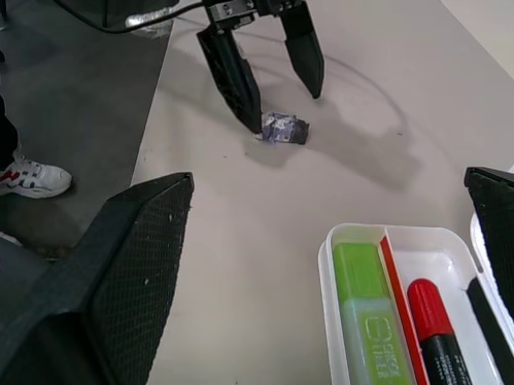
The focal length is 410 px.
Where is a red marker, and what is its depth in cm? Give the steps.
Pixel: (449, 378)
Edges: (422, 351), (457, 339)
Apparent span = sqrt((457 - 422)**2 + (351 - 339)**2) = 37 px
Real span ~ 1.8 cm
Distance = focal length * real span / apparent span = 410 * 1.8 / 37 = 19.9 cm
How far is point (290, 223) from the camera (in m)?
0.252
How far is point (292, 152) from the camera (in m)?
0.301
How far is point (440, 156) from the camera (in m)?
0.330
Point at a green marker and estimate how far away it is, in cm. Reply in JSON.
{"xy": [380, 376], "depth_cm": 17.8}
